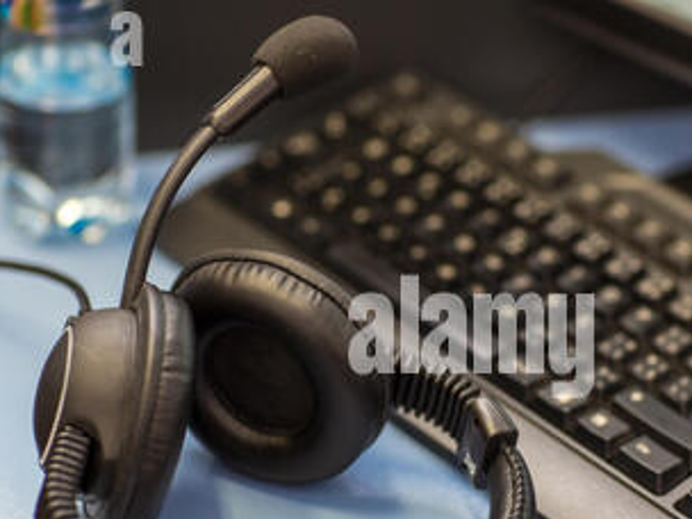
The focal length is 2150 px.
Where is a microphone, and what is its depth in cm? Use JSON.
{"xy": [256, 92], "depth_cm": 76.7}
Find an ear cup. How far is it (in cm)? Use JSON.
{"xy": [151, 417], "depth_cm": 68.6}
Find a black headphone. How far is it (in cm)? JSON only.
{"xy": [258, 424], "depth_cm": 76.2}
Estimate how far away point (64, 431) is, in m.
0.695
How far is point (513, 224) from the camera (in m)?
0.880
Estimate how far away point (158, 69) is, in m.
0.971
